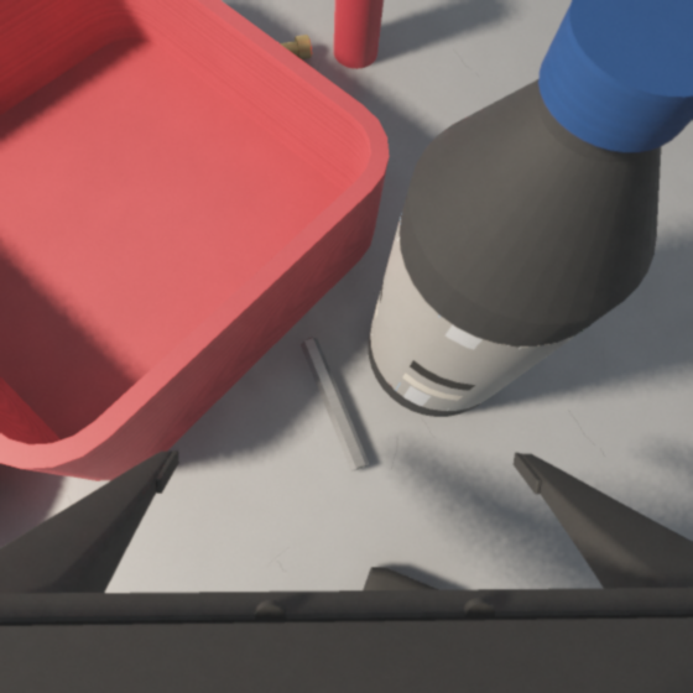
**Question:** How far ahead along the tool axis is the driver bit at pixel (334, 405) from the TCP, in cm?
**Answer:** 7.3

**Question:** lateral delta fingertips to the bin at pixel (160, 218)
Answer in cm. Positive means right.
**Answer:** -9.2

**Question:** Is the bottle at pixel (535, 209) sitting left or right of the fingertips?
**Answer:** right

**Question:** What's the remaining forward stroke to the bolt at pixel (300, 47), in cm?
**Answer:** 19.0

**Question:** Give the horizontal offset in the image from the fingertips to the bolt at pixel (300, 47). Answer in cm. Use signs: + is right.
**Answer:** -1.9

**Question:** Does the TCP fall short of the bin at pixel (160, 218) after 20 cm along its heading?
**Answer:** no

